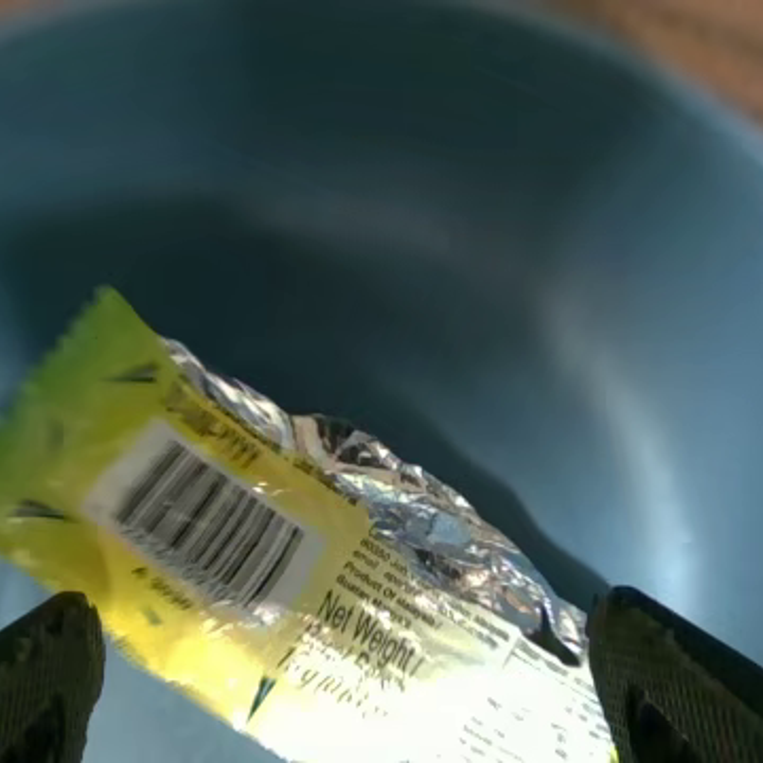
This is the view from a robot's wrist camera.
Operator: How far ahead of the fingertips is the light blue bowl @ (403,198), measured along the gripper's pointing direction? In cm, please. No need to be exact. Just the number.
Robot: 6
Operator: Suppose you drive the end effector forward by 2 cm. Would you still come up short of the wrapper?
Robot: No
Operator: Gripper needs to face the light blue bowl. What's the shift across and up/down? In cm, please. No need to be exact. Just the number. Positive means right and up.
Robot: (1, 5)
